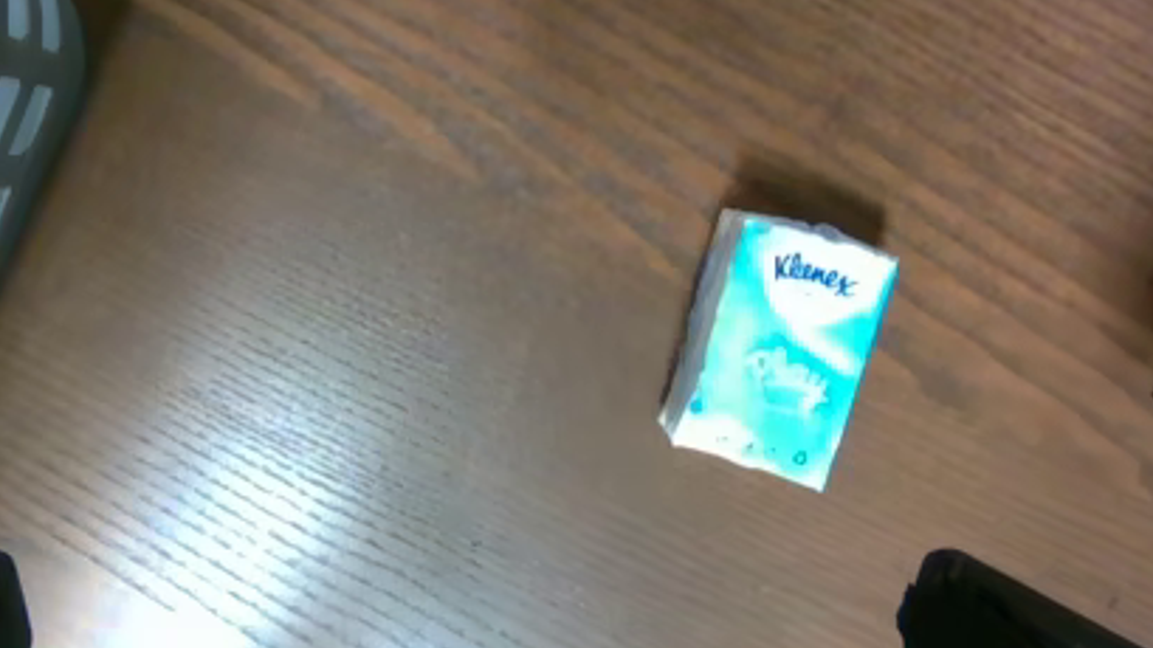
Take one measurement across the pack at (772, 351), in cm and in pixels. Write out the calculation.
Actual span ≈ 7.5 cm
Edge pixels: (737, 462), (813, 226)
Span in the image = √((813 - 737)² + (462 - 226)²) = 248 px
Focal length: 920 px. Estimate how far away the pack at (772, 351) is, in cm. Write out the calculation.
Depth = focal length · actual span / span in the image = 920 · 7.5 / 248 = 27.8 cm
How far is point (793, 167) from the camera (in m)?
0.300
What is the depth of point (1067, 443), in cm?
30.4
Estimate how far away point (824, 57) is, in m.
0.296
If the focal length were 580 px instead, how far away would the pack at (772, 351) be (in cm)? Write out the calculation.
Depth = focal length · actual span / span in the image = 580 · 7.5 / 248 = 17.5 cm
